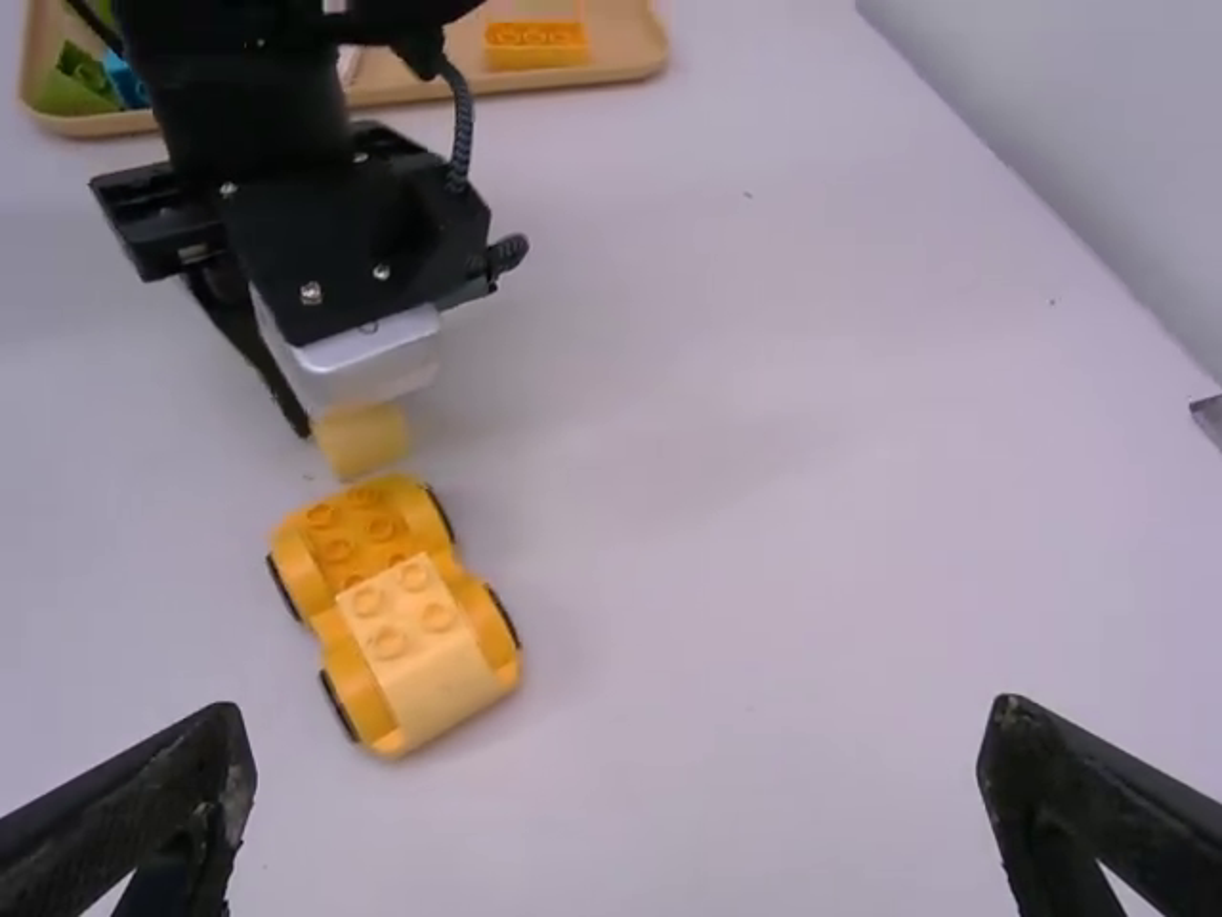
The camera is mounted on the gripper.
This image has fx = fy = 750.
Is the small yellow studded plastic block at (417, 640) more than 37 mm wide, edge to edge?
Yes
